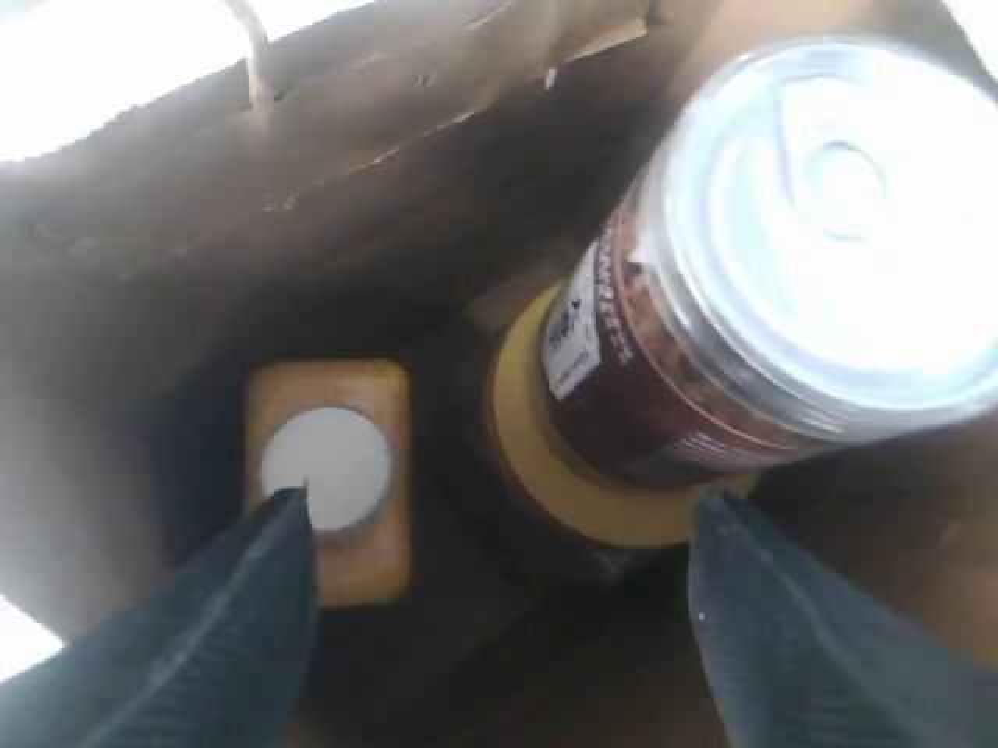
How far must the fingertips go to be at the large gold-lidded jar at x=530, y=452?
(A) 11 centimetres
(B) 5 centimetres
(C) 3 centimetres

A

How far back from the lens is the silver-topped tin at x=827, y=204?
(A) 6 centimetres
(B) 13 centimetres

B

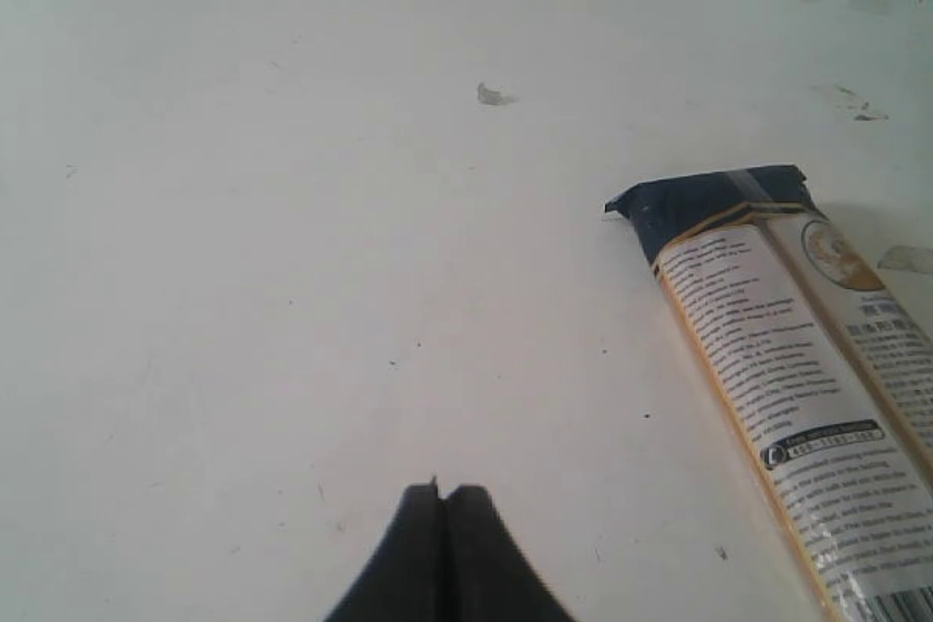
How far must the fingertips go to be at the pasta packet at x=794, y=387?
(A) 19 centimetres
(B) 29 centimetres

A

